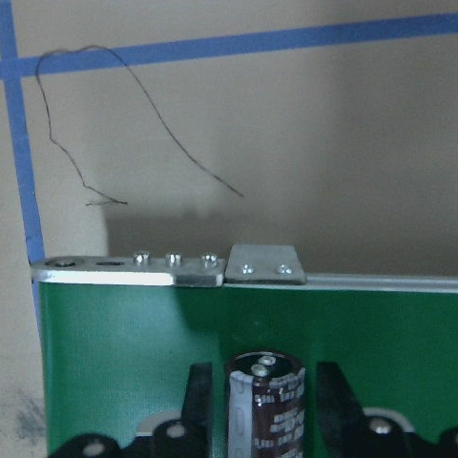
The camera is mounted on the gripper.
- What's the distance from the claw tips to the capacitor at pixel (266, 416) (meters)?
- 0.013 m
